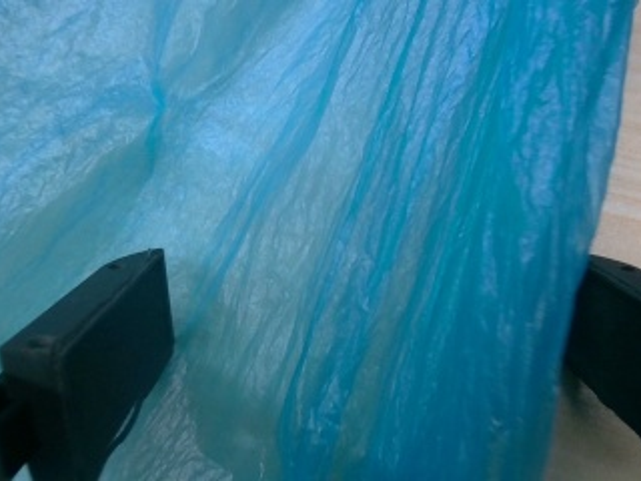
Ranking the point at 329,127 and the point at 45,67 by depth, the farther comes out as the point at 45,67.
Ranking the point at 47,147 and the point at 107,379 by depth, the farther comes out as the point at 47,147.
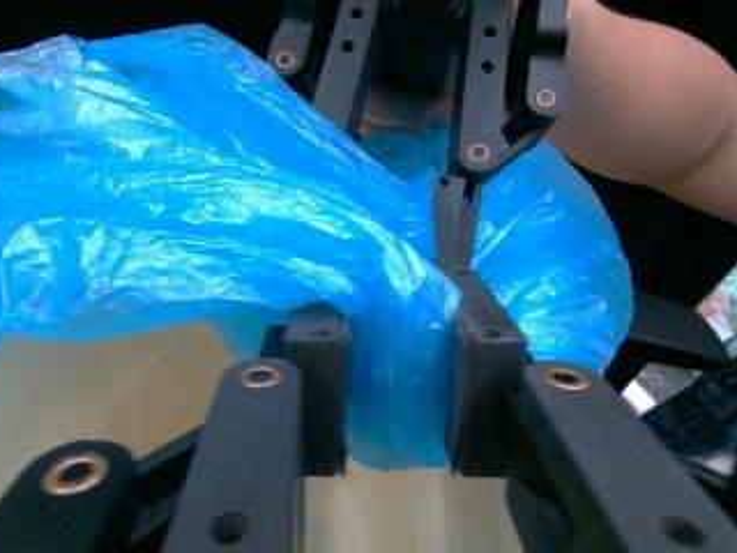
Ranking the point at 498,160 and the bag at 141,197 by depth, the farther comes out as the point at 498,160.
Ranking the point at 330,47 and the point at 178,268 by depth, the farther comes out as the point at 330,47.
